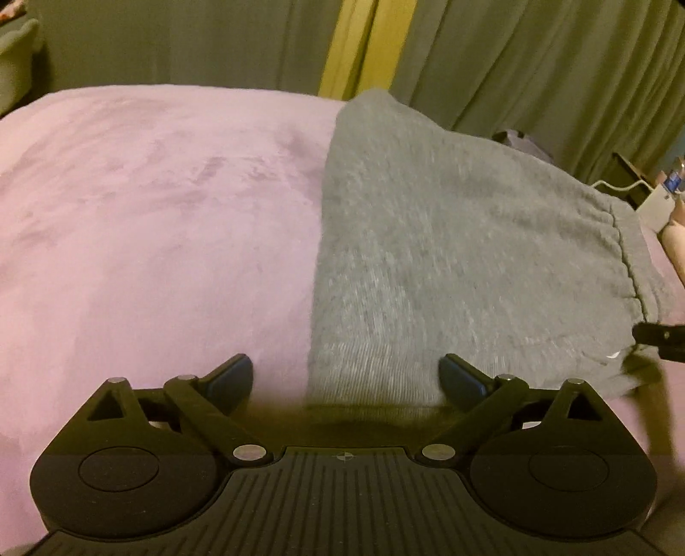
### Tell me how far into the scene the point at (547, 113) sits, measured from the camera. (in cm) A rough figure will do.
94 cm or so.

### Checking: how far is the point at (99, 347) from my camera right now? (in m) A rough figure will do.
Approximately 0.13 m.

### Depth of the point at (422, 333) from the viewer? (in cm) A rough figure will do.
Around 14 cm.

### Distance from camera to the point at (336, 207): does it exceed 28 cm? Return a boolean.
False

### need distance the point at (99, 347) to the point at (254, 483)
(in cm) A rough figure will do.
Straight line: 14 cm.

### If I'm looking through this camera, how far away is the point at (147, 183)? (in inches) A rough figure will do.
Estimated at 8 in.

